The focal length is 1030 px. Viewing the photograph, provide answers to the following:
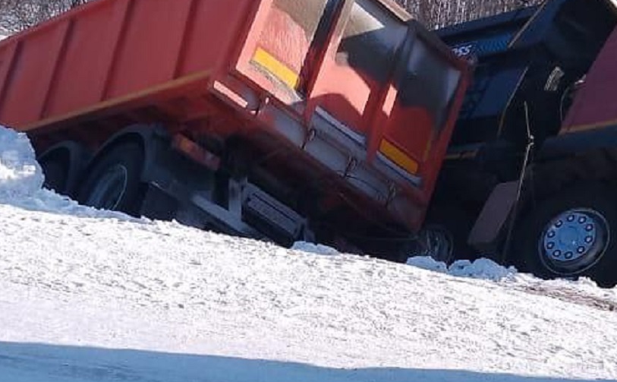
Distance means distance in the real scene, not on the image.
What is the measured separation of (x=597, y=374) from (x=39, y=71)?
284 inches

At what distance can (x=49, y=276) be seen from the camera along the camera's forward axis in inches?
216

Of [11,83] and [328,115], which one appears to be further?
[11,83]

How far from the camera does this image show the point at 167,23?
8.49m

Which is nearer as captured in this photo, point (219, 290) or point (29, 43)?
point (219, 290)

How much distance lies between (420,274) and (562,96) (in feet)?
9.78

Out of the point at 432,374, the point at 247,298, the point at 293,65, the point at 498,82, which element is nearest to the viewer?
the point at 432,374

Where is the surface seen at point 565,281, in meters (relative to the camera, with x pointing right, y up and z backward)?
(1.88, -0.66, -7.43)

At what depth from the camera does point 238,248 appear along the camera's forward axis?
266 inches

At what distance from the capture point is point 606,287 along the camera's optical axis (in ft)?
25.0

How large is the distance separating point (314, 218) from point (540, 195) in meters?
1.94

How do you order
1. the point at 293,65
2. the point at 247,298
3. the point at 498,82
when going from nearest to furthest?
the point at 247,298 < the point at 293,65 < the point at 498,82

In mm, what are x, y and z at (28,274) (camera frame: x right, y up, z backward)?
(-1468, -438, -5464)

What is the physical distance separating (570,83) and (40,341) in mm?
5973

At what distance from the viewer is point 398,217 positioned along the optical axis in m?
8.44

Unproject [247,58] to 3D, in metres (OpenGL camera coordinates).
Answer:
(-0.44, 0.96, -7.47)

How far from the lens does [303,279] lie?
619 centimetres

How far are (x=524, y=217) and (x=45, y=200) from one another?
12.4 ft

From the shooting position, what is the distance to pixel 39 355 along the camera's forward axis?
13.9ft

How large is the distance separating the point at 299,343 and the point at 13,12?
27.3m

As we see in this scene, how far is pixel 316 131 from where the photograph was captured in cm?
783

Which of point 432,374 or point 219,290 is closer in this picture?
point 432,374

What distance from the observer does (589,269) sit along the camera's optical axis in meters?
7.69
